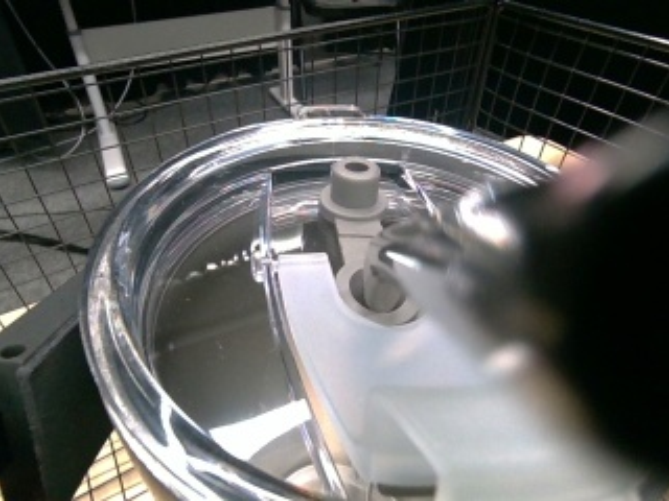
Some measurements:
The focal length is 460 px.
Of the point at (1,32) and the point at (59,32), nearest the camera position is the point at (1,32).
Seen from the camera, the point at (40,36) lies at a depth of 1.48 metres.
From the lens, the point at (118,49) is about 1.53 metres away.
